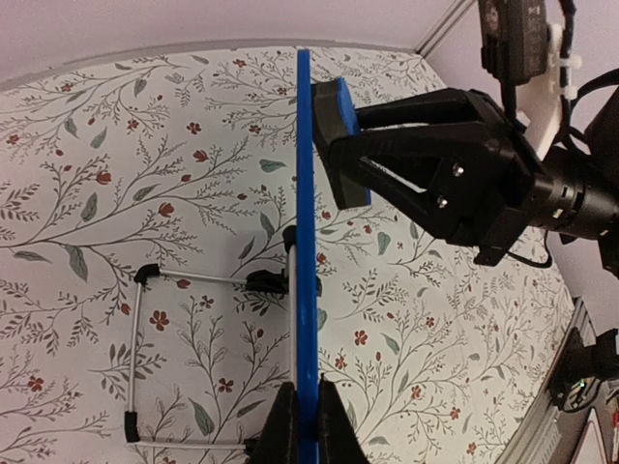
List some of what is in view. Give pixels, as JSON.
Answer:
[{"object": "wire stand", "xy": [133, 359]}]

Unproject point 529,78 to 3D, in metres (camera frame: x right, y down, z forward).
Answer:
(0.104, -0.070, 0.119)

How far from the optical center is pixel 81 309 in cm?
22.8

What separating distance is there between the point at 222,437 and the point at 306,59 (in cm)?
28.1

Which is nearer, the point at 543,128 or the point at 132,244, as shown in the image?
the point at 543,128

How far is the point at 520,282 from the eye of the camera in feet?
1.605

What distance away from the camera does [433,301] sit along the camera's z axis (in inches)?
15.17

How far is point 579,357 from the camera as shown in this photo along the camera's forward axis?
442 millimetres

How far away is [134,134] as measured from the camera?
1.029 feet

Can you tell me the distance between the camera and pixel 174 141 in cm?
33.1

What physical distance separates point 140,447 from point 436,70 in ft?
3.036

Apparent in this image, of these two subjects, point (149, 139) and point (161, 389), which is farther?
point (149, 139)

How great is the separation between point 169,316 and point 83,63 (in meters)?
0.338

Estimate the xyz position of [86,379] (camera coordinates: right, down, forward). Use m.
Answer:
(-0.178, 0.123, 0.207)

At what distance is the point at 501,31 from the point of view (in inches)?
4.36

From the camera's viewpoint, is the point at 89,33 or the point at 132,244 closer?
the point at 132,244

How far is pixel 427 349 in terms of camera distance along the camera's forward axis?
0.353m

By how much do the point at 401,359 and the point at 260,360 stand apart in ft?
0.522
